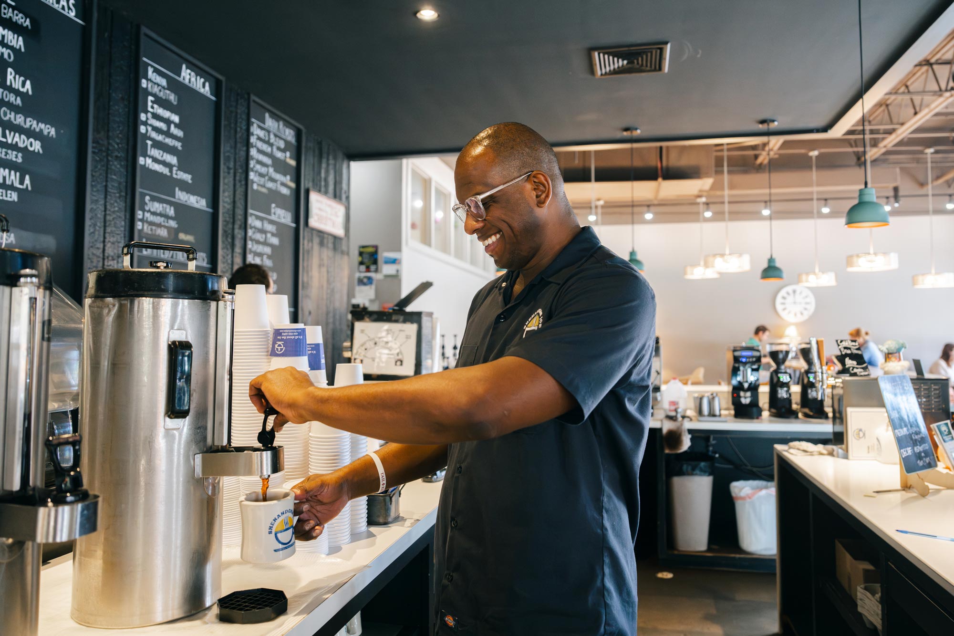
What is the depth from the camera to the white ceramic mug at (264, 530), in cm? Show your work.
Edges: (267, 490), (267, 563)
Real size parallel to the image plane ≈ 13.0 cm
Size in pixels = 563 - 490 = 73 px
Focal length ≈ 650 px
Depth = focal length × real size / size in pixels = 650 × 13.0 / 73 = 115.8 cm
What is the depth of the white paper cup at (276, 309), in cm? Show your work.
Edges: (273, 294), (273, 325)
Real size parallel to the image plane ≈ 7.5 cm
Size in pixels = 325 - 294 = 31 px
Depth = focal length × real size / size in pixels = 650 × 7.5 / 31 = 157.3 cm
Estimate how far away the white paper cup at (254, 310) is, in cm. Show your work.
Edges: (252, 284), (252, 329)
Real size parallel to the image plane ≈ 9.9 cm
Size in pixels = 329 - 284 = 45 px
Depth = focal length × real size / size in pixels = 650 × 9.9 / 45 = 143.0 cm
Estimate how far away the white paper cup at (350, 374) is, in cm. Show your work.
Edges: (334, 375), (363, 375)
Real size parallel to the image plane ≈ 7.0 cm
Size in pixels = 363 - 334 = 29 px
Depth = focal length × real size / size in pixels = 650 × 7.0 / 29 = 156.9 cm
